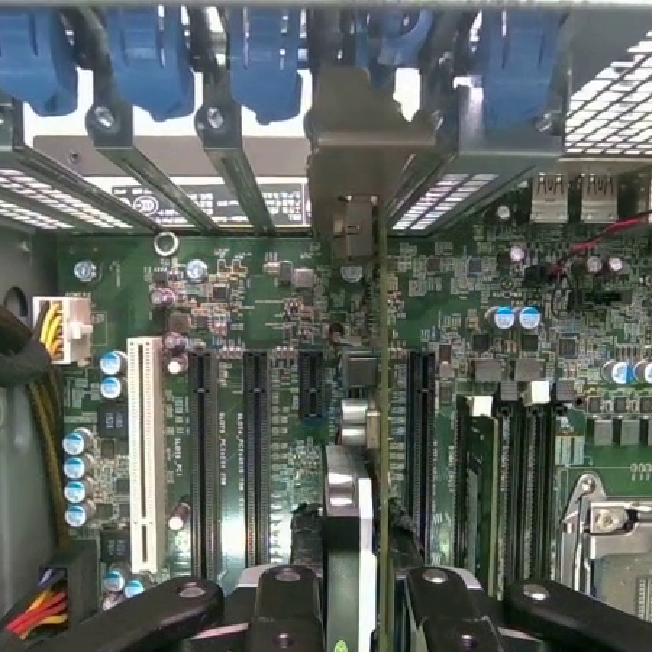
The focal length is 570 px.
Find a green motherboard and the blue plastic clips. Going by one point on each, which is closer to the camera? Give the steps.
Green motherboard: pixel (249, 303), depth ≈ 21.5 cm
Blue plastic clips: pixel (148, 60), depth ≈ 9.1 cm
Depths: 9.1 < 21.5
Closer: blue plastic clips
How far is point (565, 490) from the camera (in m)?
0.22
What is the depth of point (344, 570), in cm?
13.3
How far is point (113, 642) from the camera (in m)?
0.08
